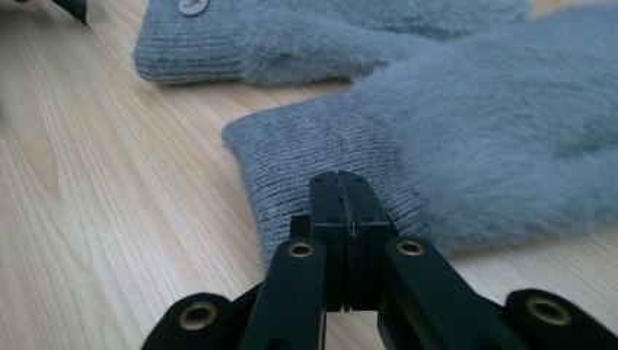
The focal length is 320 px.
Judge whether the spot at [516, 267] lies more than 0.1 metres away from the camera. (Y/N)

Y

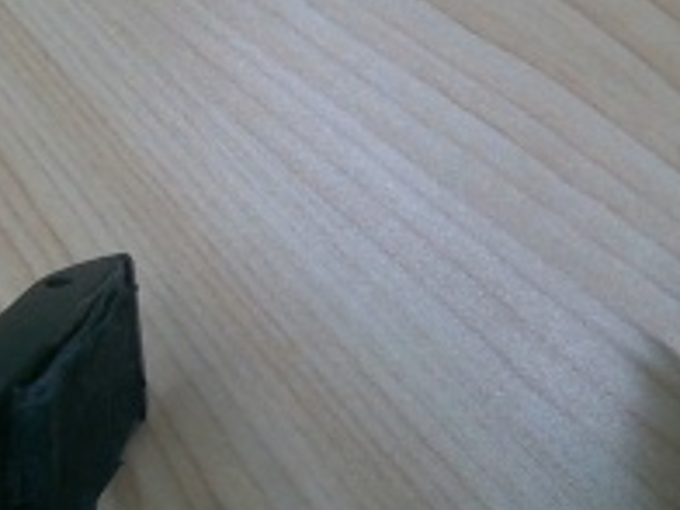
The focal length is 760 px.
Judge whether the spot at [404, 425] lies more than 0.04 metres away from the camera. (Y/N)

Y

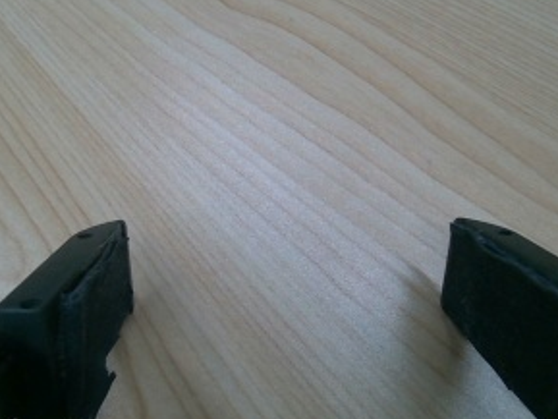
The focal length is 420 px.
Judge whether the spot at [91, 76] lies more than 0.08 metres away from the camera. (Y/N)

Y

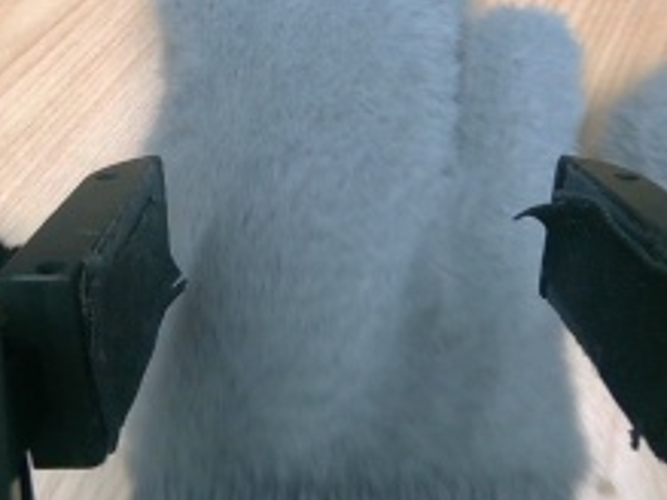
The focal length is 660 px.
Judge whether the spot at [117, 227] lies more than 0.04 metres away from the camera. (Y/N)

Y

